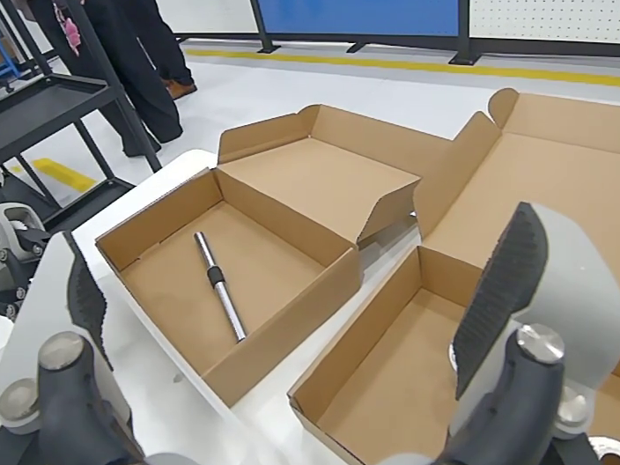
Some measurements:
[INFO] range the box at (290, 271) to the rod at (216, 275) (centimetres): 9.4
